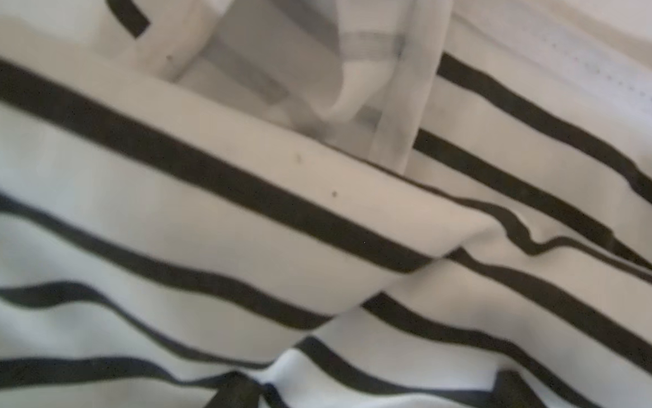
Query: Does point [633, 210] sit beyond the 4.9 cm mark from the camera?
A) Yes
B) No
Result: A
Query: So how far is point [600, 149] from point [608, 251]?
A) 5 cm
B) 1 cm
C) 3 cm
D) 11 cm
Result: C
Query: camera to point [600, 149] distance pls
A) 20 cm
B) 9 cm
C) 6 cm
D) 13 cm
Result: B
